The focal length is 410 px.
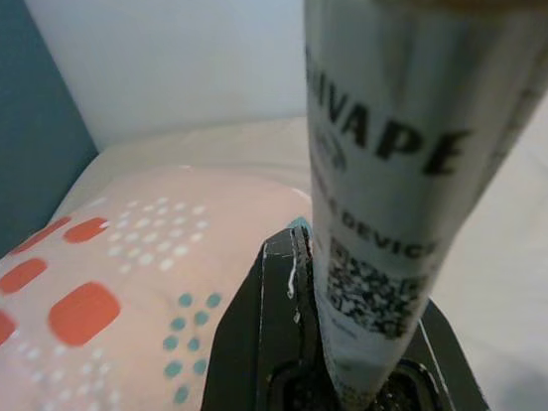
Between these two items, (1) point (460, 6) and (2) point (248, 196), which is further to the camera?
(2) point (248, 196)

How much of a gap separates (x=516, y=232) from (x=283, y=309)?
24.39 inches

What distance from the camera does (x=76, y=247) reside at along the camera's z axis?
44.0 centimetres

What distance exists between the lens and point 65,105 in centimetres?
91.2

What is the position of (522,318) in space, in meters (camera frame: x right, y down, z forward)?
(0.294, 0.134, 0.472)

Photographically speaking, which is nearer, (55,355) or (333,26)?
(333,26)

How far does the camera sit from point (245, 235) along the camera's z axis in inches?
18.37

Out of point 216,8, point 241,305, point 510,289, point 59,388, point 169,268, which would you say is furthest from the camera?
point 216,8

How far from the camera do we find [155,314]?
38.4 cm

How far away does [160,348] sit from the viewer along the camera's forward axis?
370mm

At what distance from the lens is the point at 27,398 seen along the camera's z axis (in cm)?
32.5

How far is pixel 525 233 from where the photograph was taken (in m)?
0.575

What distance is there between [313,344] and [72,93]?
105.1 centimetres

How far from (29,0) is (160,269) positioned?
2.568 ft

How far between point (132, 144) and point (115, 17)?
0.290 meters

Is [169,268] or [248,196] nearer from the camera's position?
[169,268]

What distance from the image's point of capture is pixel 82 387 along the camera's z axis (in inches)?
13.22

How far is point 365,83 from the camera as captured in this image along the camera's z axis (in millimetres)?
42

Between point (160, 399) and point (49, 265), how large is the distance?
0.614ft

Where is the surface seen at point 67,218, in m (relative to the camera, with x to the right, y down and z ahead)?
(-0.262, 0.017, 0.503)

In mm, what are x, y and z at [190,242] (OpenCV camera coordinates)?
(-93, 41, 440)

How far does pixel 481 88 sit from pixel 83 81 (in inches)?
41.32

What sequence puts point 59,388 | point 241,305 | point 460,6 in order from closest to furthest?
point 460,6, point 241,305, point 59,388
